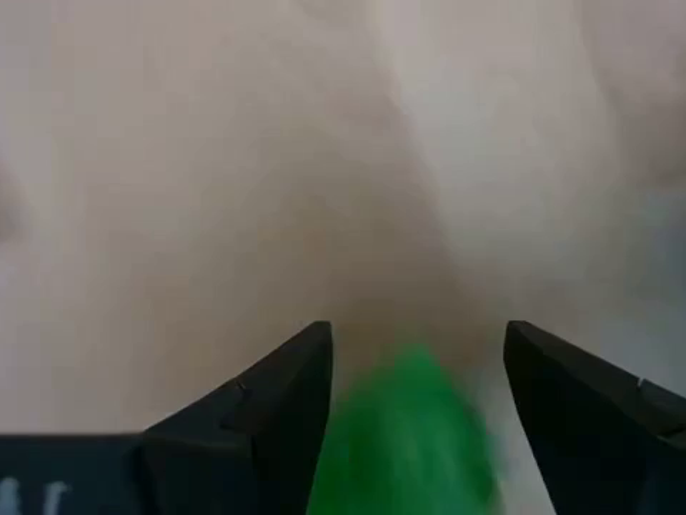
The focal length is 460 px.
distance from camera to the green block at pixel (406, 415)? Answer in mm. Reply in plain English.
114 millimetres, roughly.

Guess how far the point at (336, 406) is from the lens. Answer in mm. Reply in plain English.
It's roughly 119 millimetres from the lens.

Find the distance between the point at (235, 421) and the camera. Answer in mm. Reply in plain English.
Roughly 62 millimetres from the viewpoint.

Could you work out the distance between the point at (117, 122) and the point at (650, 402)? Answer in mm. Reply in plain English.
It's about 123 millimetres.

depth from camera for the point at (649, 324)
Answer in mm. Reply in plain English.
Approximately 116 millimetres.

